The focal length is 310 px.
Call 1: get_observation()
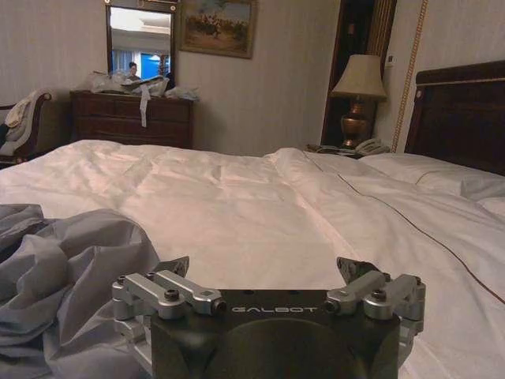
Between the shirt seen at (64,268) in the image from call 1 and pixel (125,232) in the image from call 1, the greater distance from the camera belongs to pixel (125,232) in the image from call 1.
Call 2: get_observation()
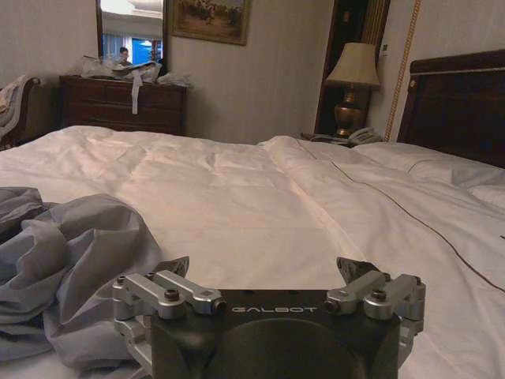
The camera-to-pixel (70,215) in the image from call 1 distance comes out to 0.74 m.
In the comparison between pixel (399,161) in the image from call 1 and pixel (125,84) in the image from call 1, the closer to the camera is pixel (399,161) in the image from call 1.
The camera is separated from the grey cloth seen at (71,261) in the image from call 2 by 0.39 m.
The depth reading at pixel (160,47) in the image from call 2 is 3.37 m.
